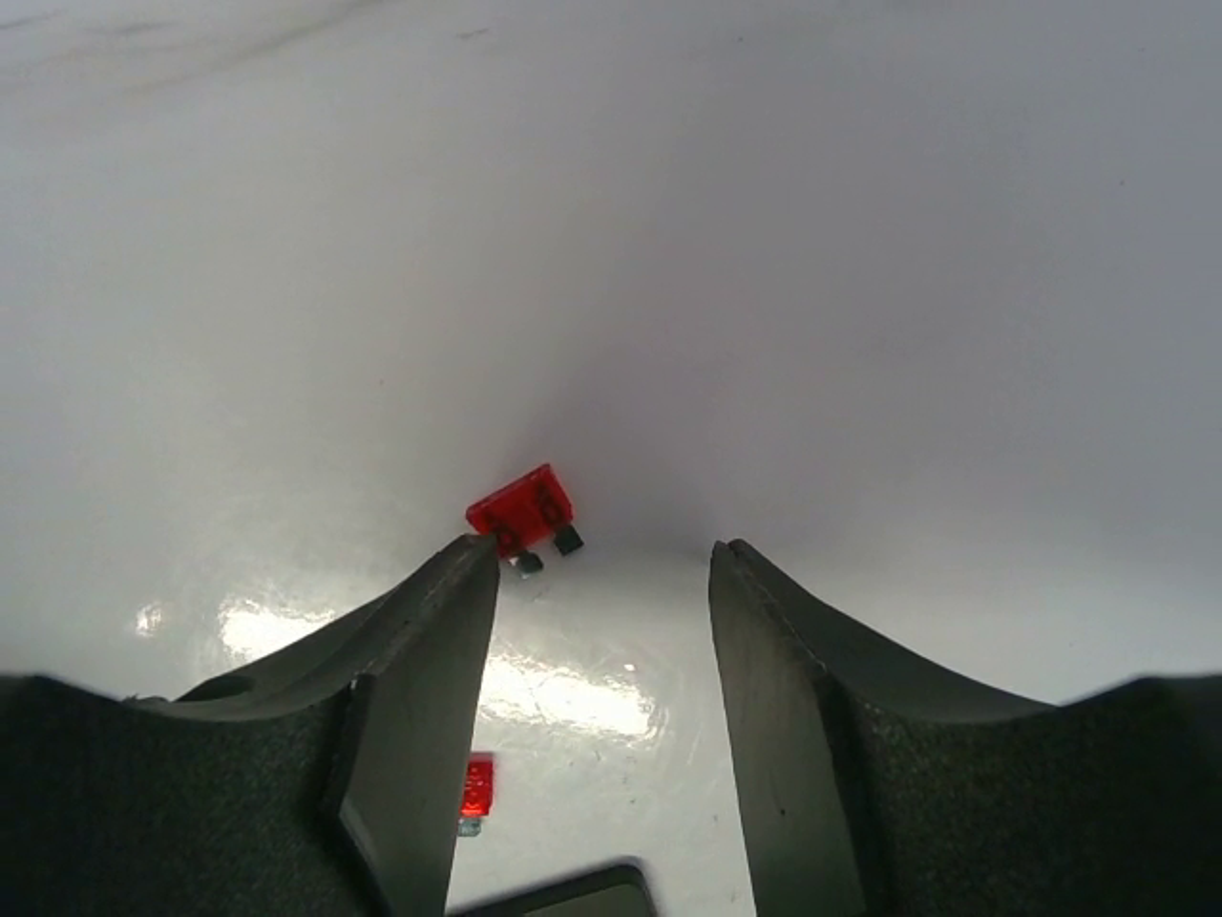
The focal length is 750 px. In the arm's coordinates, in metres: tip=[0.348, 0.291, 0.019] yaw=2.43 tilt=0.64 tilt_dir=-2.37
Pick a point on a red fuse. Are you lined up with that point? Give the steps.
Red fuse: pixel (527, 511)
Where the gripper would land if lowered straight down: (587, 547)
Error right in the image ≈ -0.011 m
Error up in the image ≈ 0.009 m
Image right, in the arm's axes = (cos(yaw), sin(yaw)) = (cos(2.43), sin(2.43)) = (-0.757, 0.653)
Image up, in the arm's axes = (-sin(yaw), cos(yaw)) = (-0.653, -0.757)
Move = error right * image right + error up * image up = -0.011 * (-0.757, 0.653) + 0.009 * (-0.653, -0.757) = (0.002, -0.014) m
Target = tip + move = (0.348, 0.291) + (0.002, -0.014) = (0.350, 0.277) m
Distance to move = sqrt(0.002^2 + (-0.014)^2) = 0.014 m
Lined up (within 0.02 m)? 0.014 < 0.02, so yes
